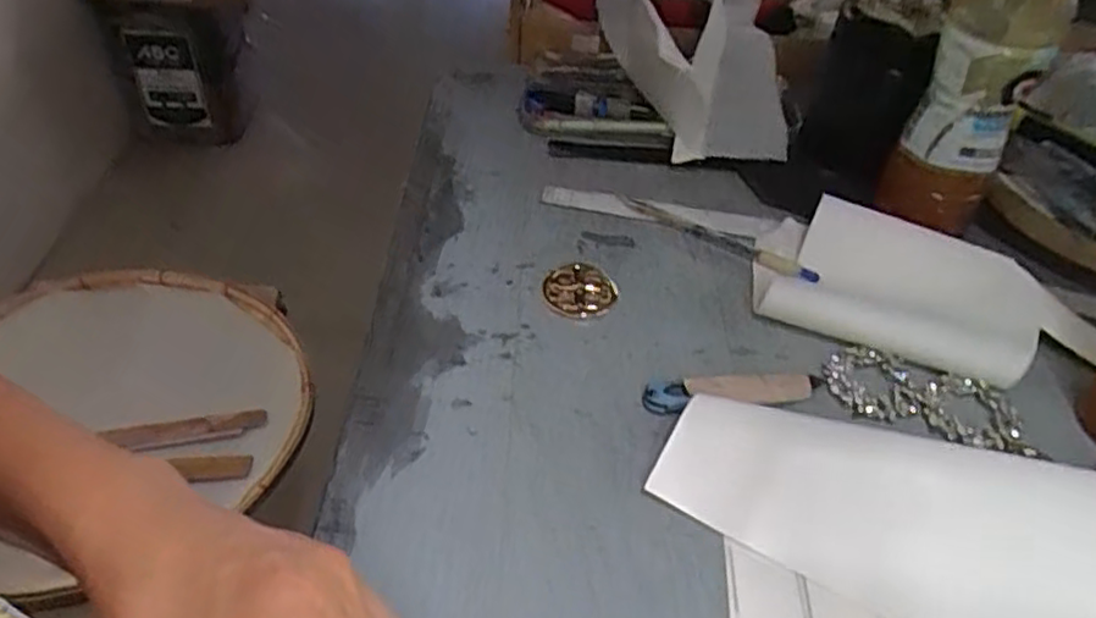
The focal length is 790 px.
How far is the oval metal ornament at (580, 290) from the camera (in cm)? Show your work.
Opposite edges: (541, 290), (619, 290)
Actual span ~ 4.8 cm
Span in pixels = 619 - 541 = 78 px
Distance = focal length * actual span / span in pixels = 790 * 4.8 / 78 = 48.6 cm
